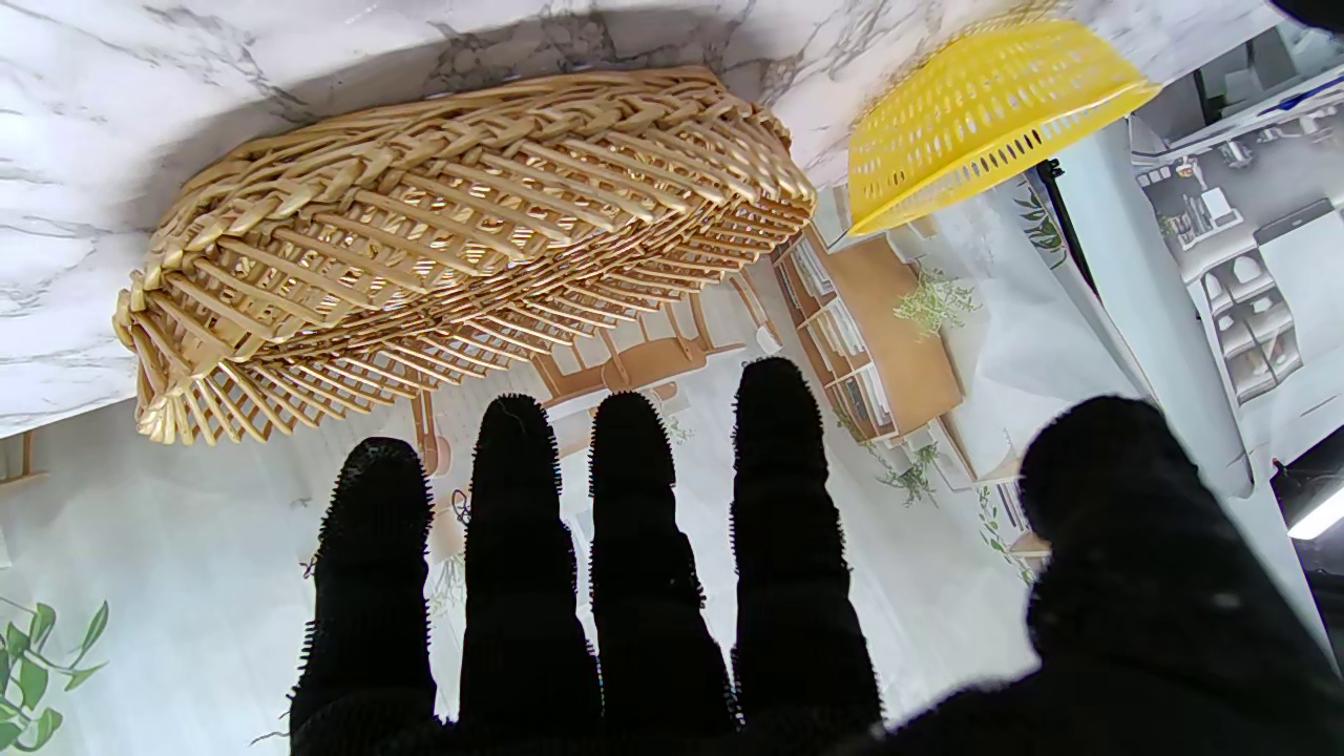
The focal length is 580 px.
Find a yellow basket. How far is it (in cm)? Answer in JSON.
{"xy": [977, 114], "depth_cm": 31.5}
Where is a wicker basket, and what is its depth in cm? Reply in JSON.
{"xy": [452, 231], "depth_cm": 17.3}
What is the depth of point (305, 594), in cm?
56.6
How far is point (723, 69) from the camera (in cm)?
26.4
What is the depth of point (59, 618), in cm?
50.2
